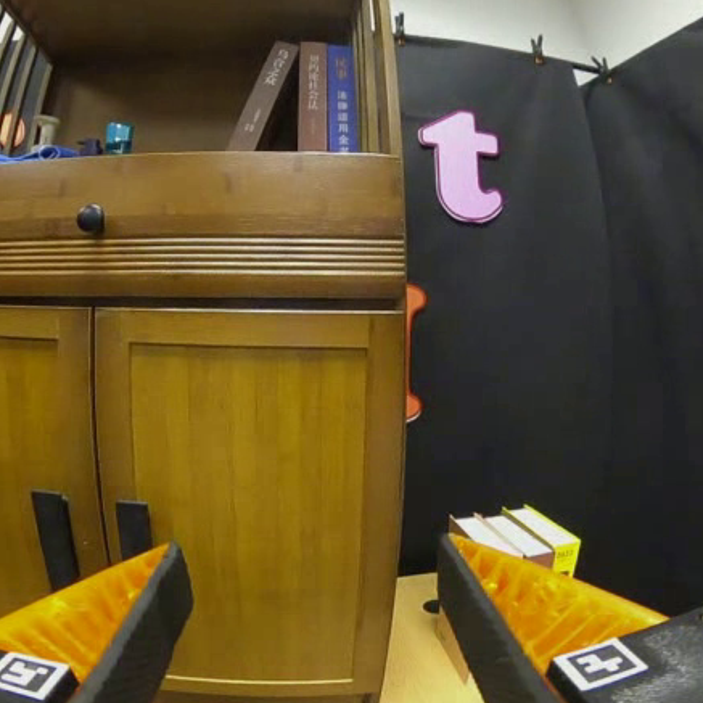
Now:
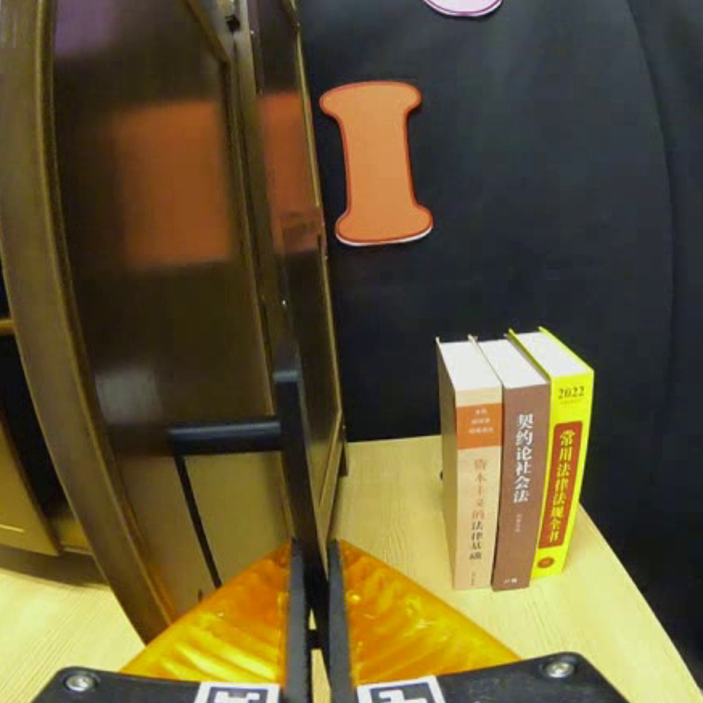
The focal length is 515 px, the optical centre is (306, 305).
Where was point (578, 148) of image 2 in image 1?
[545, 345]
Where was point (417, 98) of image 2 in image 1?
[423, 301]
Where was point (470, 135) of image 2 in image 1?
[461, 334]
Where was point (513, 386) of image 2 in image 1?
[528, 555]
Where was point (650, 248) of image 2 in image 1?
[592, 426]
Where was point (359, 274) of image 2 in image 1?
hidden
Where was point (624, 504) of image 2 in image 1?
hidden
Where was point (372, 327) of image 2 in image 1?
hidden
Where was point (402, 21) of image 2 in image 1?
[421, 223]
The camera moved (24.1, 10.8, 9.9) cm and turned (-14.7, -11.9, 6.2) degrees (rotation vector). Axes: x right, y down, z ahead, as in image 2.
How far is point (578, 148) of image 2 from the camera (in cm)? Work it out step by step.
Same point in image 1: (545, 345)
Lens distortion: too large to triangulate
Depth by eye ≈ 84.5 cm
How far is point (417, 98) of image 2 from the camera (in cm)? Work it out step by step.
Same point in image 1: (423, 301)
Lens distortion: too large to triangulate
Depth by eye ≈ 85.8 cm
